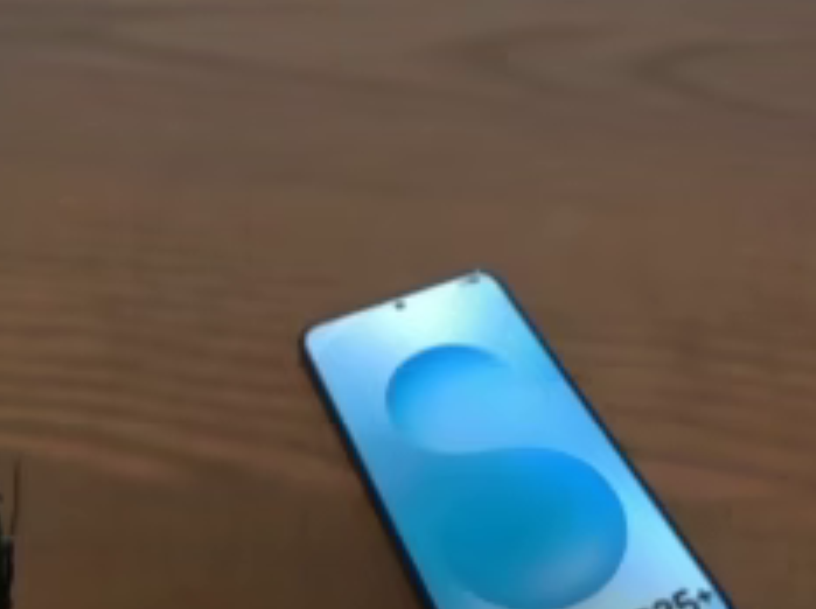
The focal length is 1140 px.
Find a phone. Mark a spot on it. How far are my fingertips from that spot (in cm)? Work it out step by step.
Where the fingertips would meet: at (504, 561), depth ≈ 9.5 cm
Phone: at (572, 596), depth ≈ 31.3 cm
Ahead = object depth − fingertip depth = 31.3 − 9.5 = 21.8 cm
Right of the fingertips ≈ 1.7 cm
Down from the fingertips ≈ 8.7 cm
Total distance = √(ahead² + right² + down²) = √(21.8² + 1.7² + 8.7²) = 23.5 cm
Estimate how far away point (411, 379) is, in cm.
37.1
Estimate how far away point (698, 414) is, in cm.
37.7
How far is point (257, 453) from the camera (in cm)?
35.6
